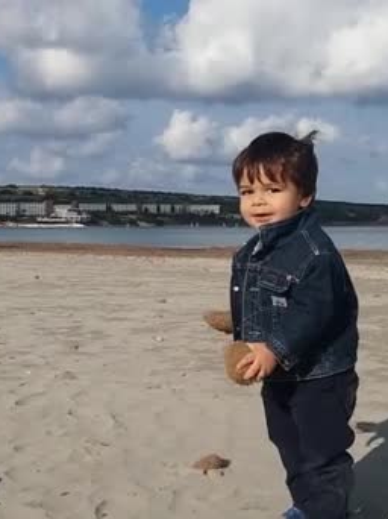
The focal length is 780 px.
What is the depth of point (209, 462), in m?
3.797
